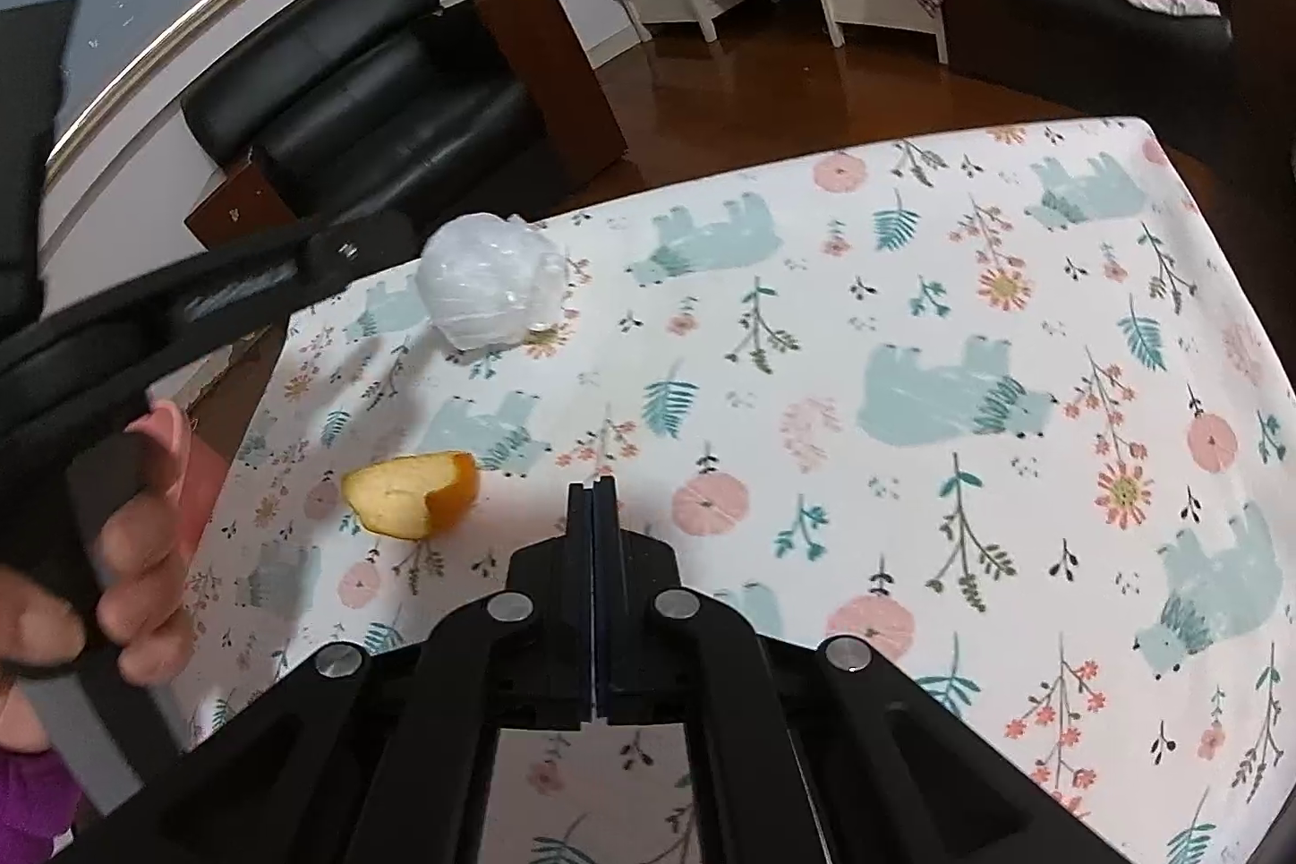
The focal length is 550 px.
(1) Estimate the true distance between the peel at (414, 495) and the plastic ball at (490, 284).
Solution: Around 3.3 inches
(2) For the plastic ball, is its width over 1.1 inches? Write 1 for yes and 0 for no.
Solution: 1
(3) Checking: how far is the plastic ball from my camera right now?
Solution: Around 8.2 inches
(4) What's the distance to the peel from the camera position?
Solution: Around 7.0 inches
